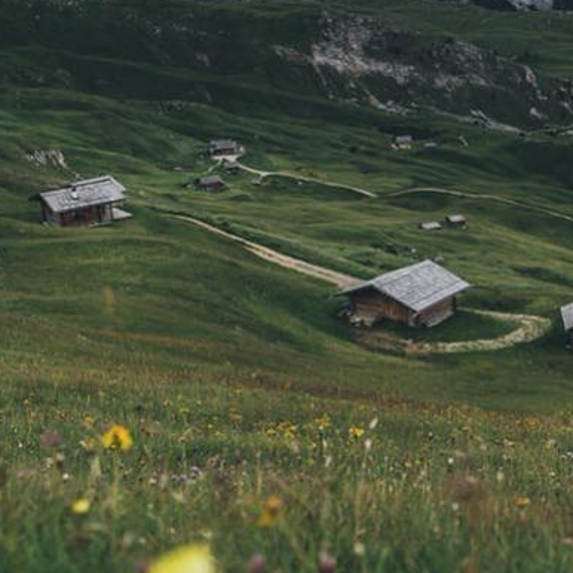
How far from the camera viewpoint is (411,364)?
77829mm

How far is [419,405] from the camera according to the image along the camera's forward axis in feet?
129

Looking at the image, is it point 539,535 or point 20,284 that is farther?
point 20,284

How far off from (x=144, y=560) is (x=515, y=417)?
31.4 m

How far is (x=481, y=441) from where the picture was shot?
21.6 meters

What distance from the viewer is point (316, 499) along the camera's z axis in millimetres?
6057

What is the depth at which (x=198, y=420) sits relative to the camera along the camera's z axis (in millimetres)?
23295

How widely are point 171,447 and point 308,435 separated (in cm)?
422

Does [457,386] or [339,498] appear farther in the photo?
[457,386]

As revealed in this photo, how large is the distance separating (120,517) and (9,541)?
1164mm

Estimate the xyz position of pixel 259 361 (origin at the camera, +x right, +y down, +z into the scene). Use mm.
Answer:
(-1711, 4764, 65243)

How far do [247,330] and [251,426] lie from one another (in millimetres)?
53896

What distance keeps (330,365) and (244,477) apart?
63.9 m

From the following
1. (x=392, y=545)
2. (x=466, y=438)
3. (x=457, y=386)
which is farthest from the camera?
(x=457, y=386)

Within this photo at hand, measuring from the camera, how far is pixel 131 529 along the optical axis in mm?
4901

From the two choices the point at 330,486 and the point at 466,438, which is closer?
the point at 330,486

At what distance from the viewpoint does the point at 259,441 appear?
694 inches

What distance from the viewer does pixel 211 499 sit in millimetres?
6216

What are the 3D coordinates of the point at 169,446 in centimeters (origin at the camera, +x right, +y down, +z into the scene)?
(-185, 255, 1648)

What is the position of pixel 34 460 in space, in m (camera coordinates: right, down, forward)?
(-2.45, 1.71, 10.11)

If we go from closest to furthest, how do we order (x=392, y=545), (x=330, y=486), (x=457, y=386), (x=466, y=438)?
(x=392, y=545), (x=330, y=486), (x=466, y=438), (x=457, y=386)

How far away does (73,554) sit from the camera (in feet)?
13.8

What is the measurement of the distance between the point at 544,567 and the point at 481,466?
936cm
